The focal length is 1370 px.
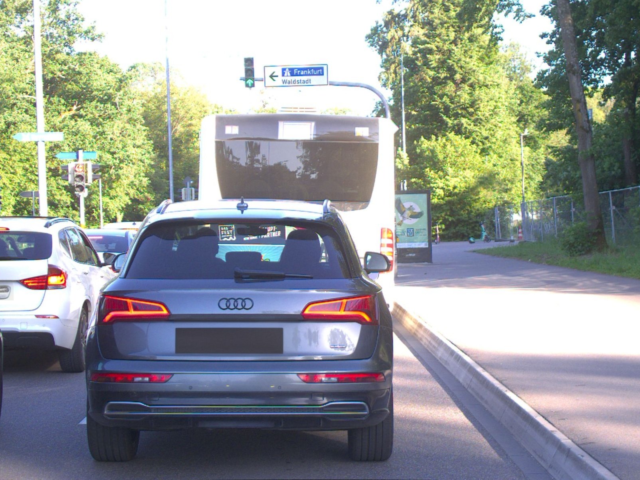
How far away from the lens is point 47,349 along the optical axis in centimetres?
1299

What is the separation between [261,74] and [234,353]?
1161 inches

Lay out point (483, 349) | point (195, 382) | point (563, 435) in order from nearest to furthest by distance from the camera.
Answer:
point (195, 382), point (563, 435), point (483, 349)

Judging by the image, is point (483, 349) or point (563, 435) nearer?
point (563, 435)

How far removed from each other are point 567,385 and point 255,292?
428 cm

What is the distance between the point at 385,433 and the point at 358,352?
0.62m

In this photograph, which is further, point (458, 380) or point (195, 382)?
point (458, 380)

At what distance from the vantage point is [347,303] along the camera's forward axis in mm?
7813

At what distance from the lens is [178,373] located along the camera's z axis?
7.73m

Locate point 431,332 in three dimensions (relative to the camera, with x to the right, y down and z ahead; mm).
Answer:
(1452, 1195, 17928)

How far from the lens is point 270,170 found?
17.2m

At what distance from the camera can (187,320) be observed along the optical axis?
7.64m

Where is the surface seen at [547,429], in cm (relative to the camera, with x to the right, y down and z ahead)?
(150, 124, 907)

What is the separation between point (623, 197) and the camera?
43862 mm

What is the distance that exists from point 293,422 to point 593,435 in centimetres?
217

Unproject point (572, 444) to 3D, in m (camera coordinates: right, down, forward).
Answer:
(1.55, 1.24, 8.42)

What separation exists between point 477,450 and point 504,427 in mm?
970

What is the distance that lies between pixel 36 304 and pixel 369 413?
6.11m

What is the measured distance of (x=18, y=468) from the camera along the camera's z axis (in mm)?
8533

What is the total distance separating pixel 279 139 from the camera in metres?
17.2

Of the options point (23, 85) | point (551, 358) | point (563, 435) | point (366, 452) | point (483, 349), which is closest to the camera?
point (366, 452)

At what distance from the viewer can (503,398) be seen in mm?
11046

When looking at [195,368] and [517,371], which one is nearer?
[195,368]
